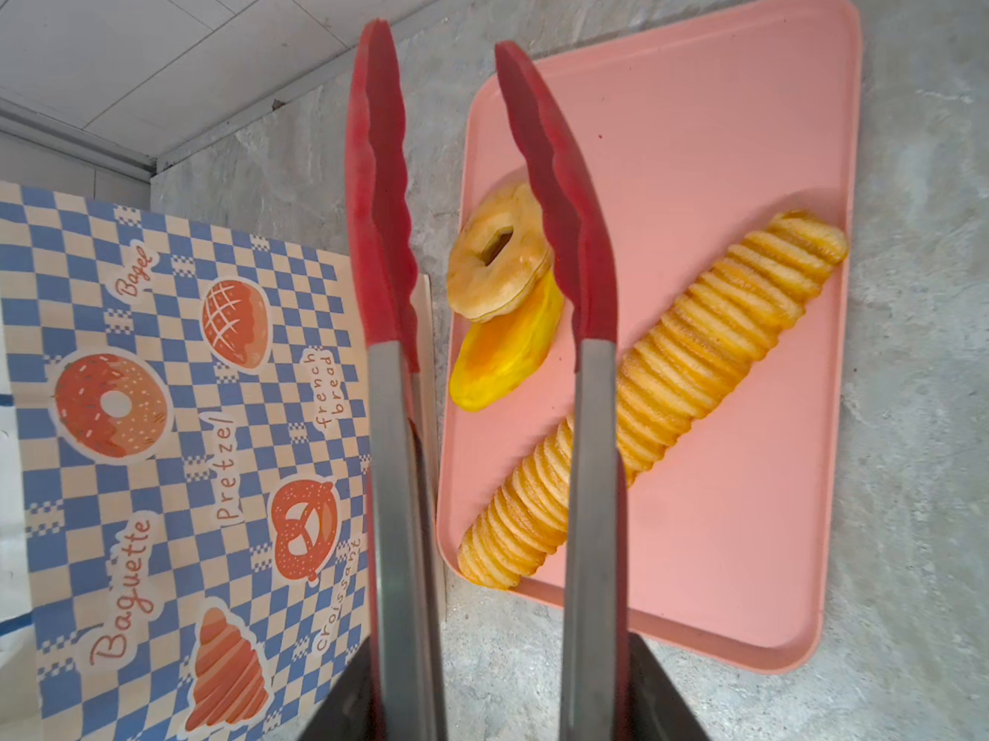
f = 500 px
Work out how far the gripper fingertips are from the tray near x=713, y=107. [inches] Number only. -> 13.5
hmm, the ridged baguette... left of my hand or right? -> right
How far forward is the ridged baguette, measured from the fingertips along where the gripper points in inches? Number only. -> 8.4
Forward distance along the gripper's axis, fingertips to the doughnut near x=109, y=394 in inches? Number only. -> 5.3
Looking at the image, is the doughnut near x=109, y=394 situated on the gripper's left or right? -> left
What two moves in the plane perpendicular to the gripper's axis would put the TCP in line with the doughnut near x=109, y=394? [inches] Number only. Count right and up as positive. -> (-7.0, -0.9)
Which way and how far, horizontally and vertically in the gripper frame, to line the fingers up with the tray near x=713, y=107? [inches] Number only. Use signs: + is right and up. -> (5.3, 3.3)
